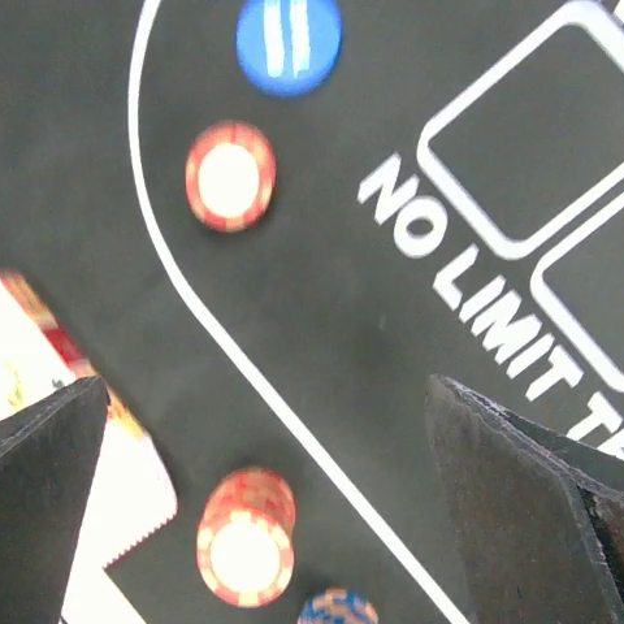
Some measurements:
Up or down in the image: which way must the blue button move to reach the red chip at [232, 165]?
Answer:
down
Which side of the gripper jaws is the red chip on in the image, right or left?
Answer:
left
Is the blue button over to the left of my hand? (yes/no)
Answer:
no
